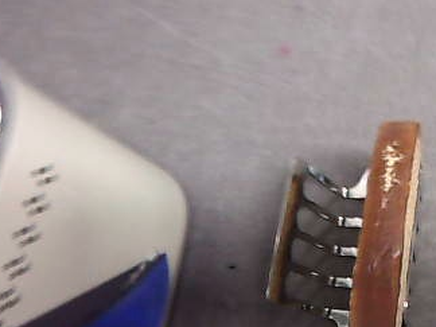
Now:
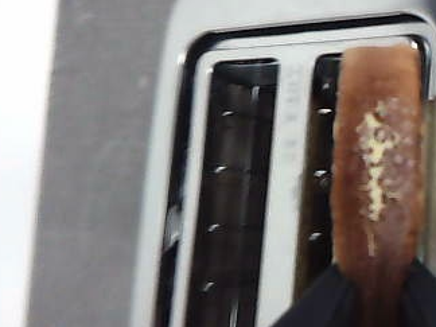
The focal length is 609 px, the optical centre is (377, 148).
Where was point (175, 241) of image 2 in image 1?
out of view
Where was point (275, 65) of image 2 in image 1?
out of view
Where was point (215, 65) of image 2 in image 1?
out of view
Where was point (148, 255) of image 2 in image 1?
out of view
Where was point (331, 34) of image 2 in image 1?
out of view
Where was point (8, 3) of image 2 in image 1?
out of view
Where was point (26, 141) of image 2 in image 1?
out of view
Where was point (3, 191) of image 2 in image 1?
out of view
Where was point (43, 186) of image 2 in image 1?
out of view
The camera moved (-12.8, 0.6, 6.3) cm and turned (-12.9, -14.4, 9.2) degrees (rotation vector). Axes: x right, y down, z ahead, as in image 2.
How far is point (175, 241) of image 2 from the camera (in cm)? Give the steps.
Match in image 1: out of view, so can't triangulate
Depth by eye ~ 26.8 cm
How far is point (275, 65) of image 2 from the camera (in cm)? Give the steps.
Match in image 1: out of view, so can't triangulate
Depth by eye ~ 25.8 cm
